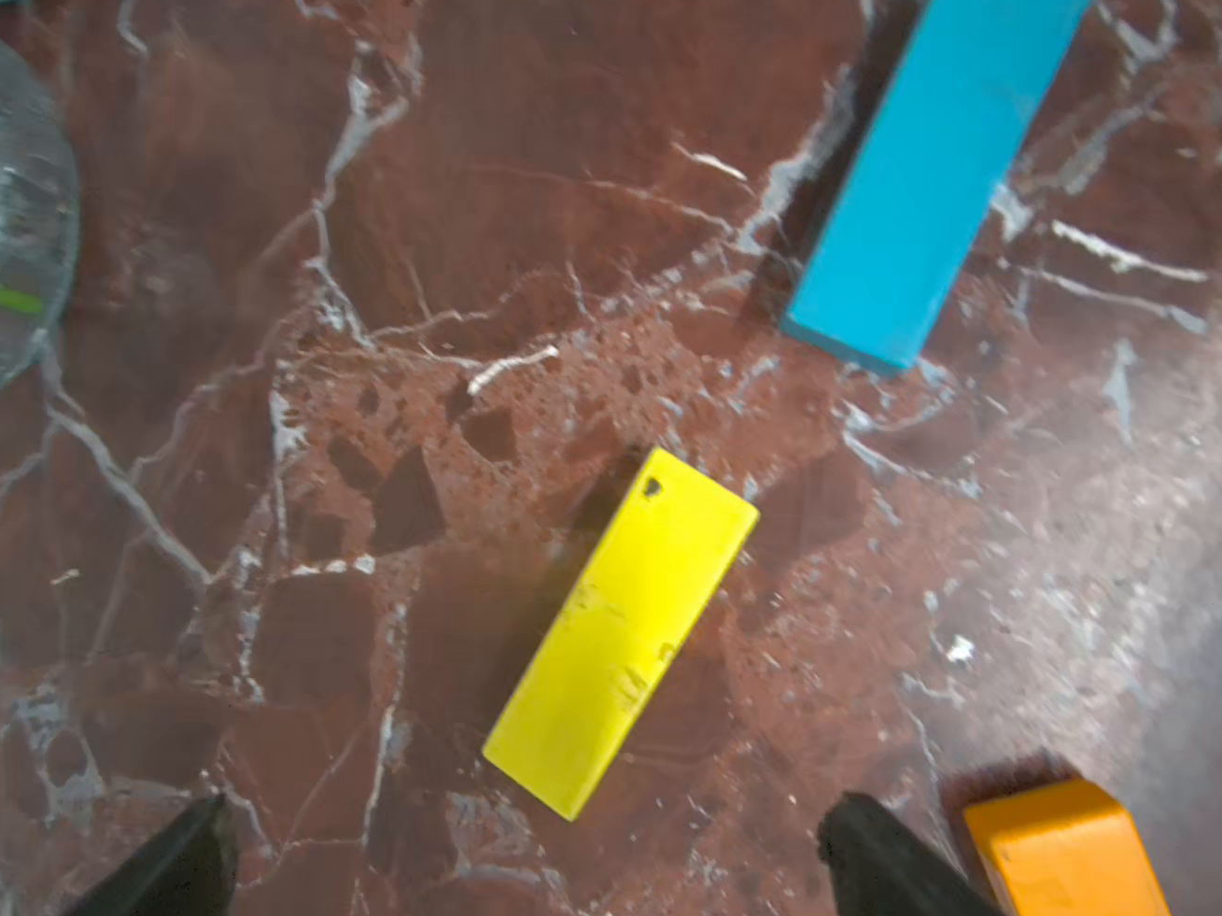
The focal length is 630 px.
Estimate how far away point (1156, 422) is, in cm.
14.1
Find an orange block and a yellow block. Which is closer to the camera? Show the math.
Orange block: at (1074, 907), depth ~ 13.8 cm
Yellow block: at (624, 633), depth ~ 15.8 cm
Depths: 13.8 < 15.8
Answer: orange block
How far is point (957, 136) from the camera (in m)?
0.136
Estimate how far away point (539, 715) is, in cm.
16.4
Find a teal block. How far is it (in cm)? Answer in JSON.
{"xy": [938, 147], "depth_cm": 13.7}
